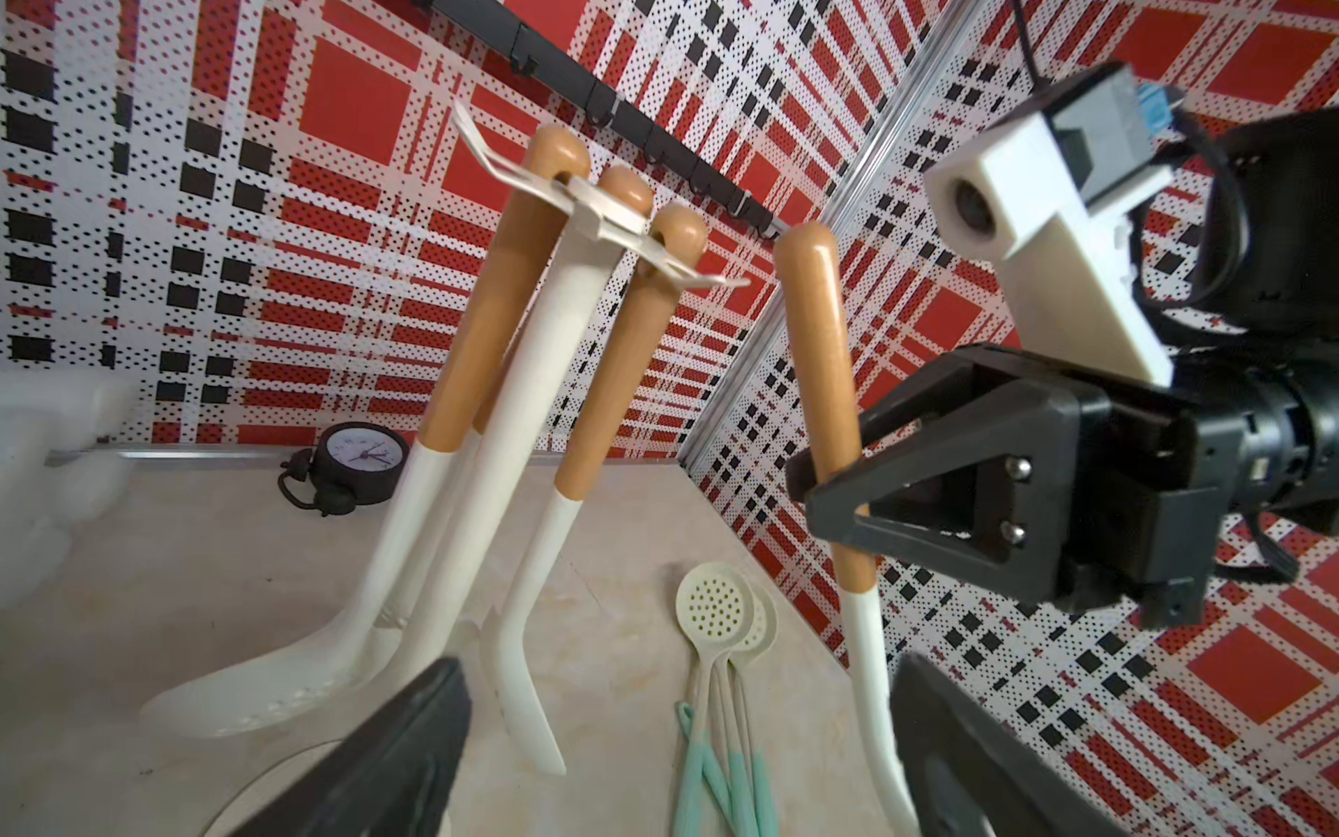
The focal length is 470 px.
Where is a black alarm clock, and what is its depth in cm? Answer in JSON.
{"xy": [351, 466], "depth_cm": 49.4}
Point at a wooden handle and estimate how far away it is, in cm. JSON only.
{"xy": [806, 254], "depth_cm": 13.4}
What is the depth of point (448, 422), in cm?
19.0
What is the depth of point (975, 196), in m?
0.148
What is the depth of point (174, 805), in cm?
27.9
